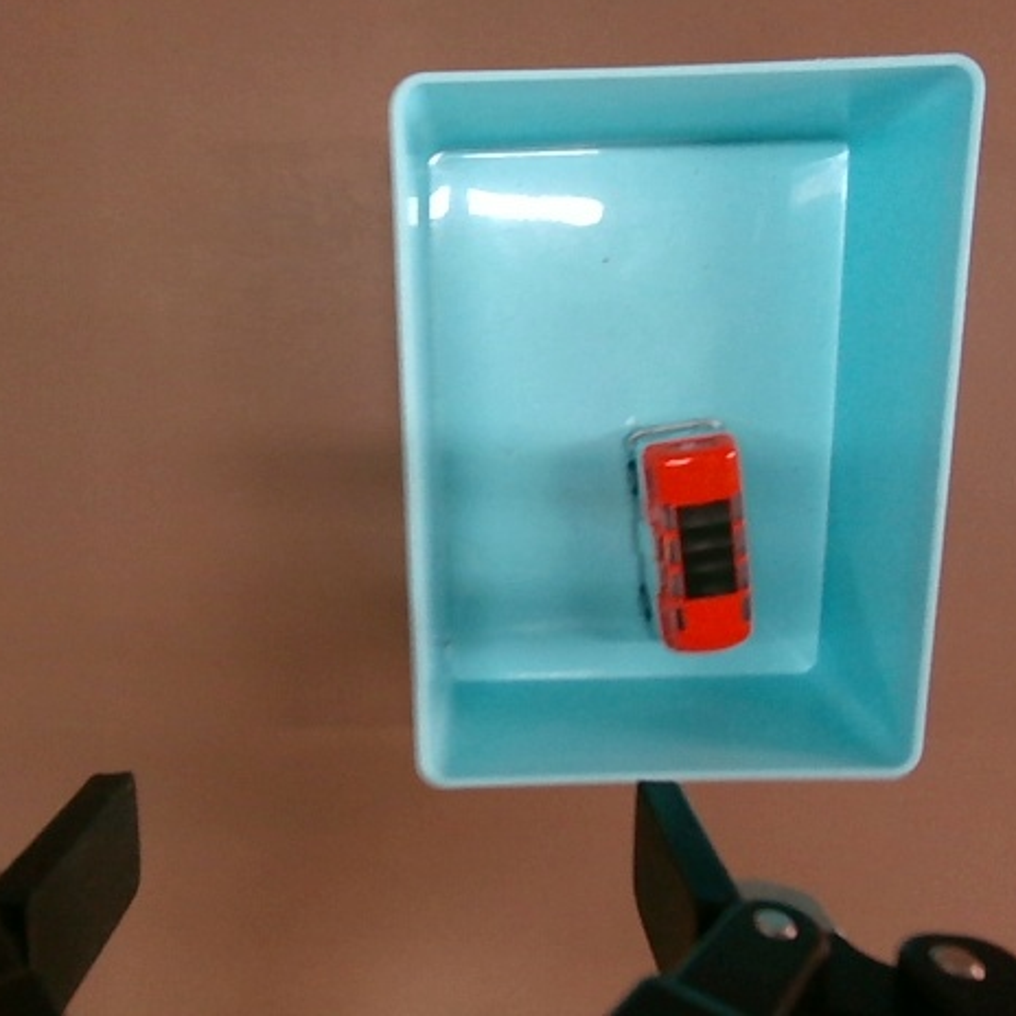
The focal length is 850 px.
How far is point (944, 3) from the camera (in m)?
0.42
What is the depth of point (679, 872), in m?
0.12
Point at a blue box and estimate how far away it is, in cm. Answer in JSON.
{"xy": [636, 248], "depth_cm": 44.8}
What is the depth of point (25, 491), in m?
0.48
